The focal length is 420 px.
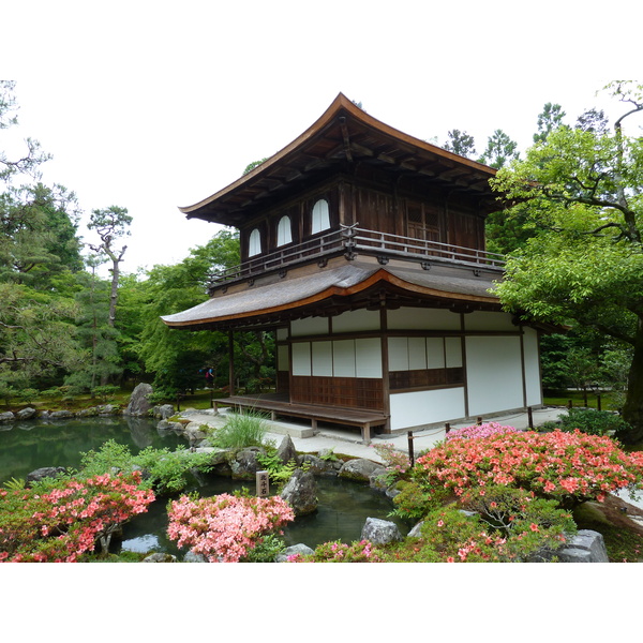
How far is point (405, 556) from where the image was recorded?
2.99m

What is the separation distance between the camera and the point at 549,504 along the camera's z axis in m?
2.97

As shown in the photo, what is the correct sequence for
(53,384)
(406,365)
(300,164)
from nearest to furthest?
(406,365) < (300,164) < (53,384)

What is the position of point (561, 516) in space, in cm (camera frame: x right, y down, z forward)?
(164, 134, 288)

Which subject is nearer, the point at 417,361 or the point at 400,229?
the point at 417,361

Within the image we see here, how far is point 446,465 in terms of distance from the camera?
12.2 ft

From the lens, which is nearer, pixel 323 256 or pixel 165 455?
pixel 165 455

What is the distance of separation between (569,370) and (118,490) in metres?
11.7

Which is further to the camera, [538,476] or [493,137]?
[493,137]

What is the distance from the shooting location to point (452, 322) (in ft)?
30.5

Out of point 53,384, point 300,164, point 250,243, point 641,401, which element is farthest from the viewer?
point 53,384

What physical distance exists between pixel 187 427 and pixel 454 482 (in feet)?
30.9

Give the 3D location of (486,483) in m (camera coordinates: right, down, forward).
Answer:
(1.33, 1.31, 3.37)

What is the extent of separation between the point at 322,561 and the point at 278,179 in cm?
962

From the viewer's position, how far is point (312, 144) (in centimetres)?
873

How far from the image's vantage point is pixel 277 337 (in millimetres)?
13383

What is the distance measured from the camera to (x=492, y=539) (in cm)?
277

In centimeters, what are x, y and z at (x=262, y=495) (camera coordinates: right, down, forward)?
(-61, 179, 430)

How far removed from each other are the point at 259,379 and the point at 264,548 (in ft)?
41.2

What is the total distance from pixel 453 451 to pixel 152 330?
14.1 metres

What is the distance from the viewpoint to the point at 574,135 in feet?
19.5

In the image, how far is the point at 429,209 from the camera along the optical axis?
11.2 metres

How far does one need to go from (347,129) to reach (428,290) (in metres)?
3.68
